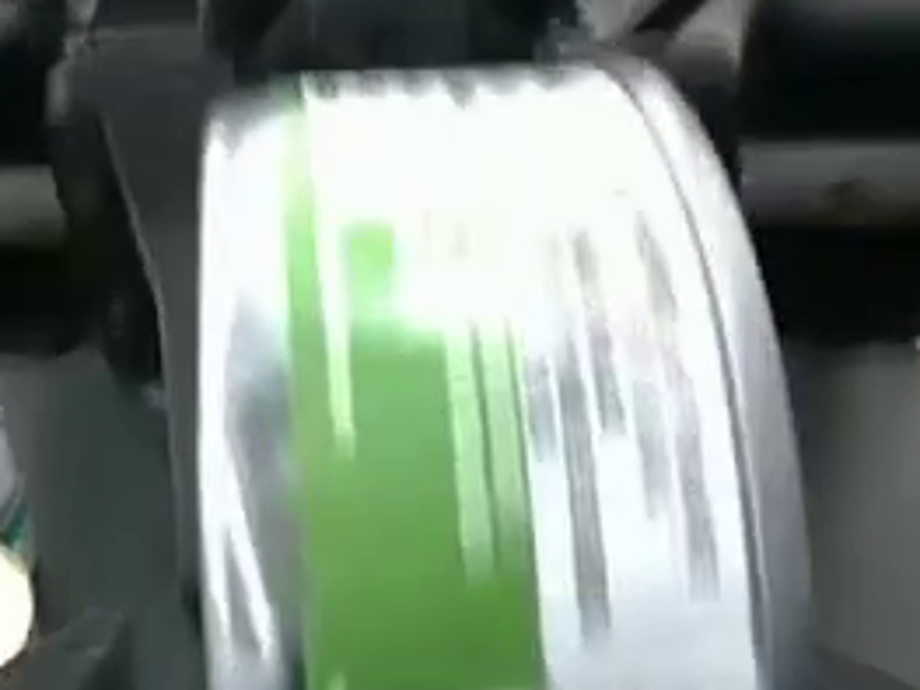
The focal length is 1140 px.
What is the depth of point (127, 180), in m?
0.154
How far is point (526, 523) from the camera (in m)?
0.073
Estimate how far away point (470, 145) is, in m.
0.086
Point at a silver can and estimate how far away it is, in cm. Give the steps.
Location: (505, 520)
Edges: (201, 584), (805, 556)
Apparent size = sqrt((805 - 201)^2 + (584 - 556)^2) = 605 px
True size: about 4.0 cm
Distance = focal length * true size / apparent size = 1140 * 4.0 / 605 = 7.5 cm
